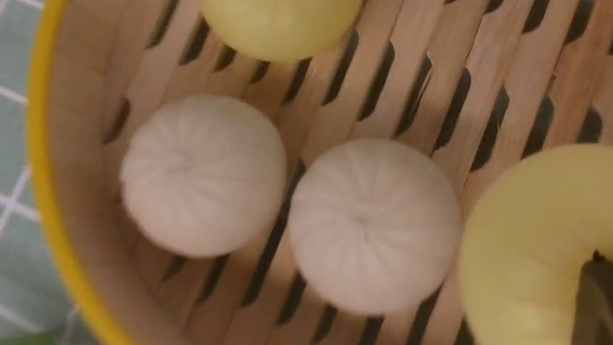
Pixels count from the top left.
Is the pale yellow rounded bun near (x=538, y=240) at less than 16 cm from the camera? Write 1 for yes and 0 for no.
1
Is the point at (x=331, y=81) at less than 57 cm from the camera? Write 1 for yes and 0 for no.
1
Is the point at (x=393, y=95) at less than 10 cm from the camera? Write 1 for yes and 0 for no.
0
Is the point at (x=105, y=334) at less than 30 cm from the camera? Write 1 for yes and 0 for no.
1
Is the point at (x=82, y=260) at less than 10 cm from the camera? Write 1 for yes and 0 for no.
0
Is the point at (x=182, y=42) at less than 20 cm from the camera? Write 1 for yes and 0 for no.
0
